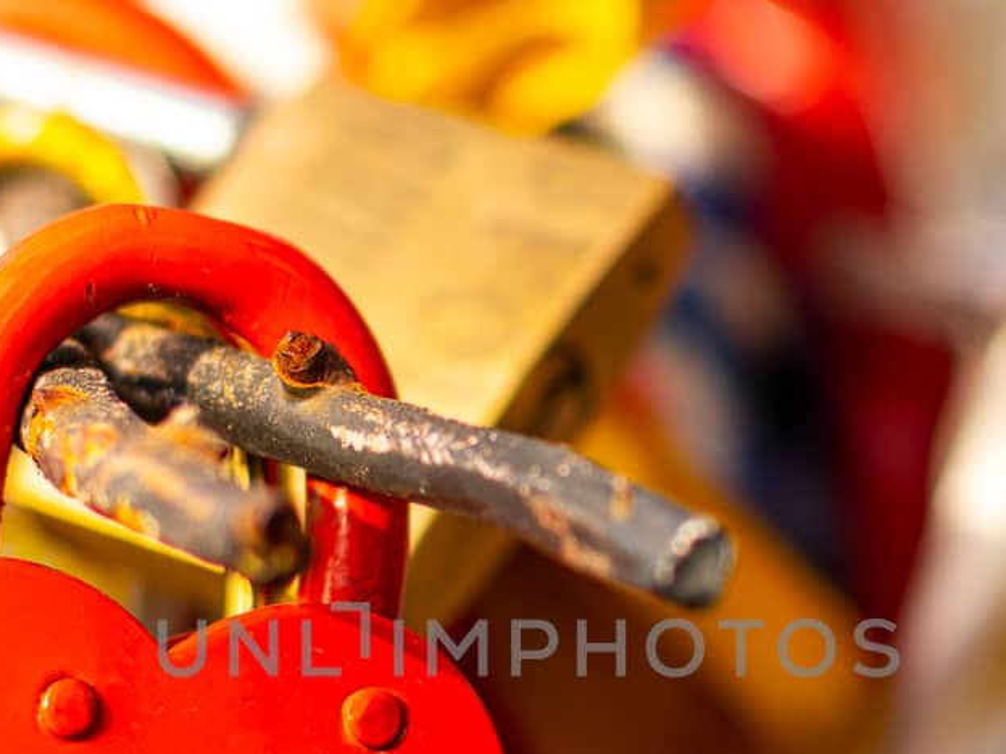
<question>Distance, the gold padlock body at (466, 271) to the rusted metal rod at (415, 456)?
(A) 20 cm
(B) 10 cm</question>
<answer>B</answer>
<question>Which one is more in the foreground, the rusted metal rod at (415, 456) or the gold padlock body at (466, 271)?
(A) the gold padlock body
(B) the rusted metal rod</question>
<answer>B</answer>
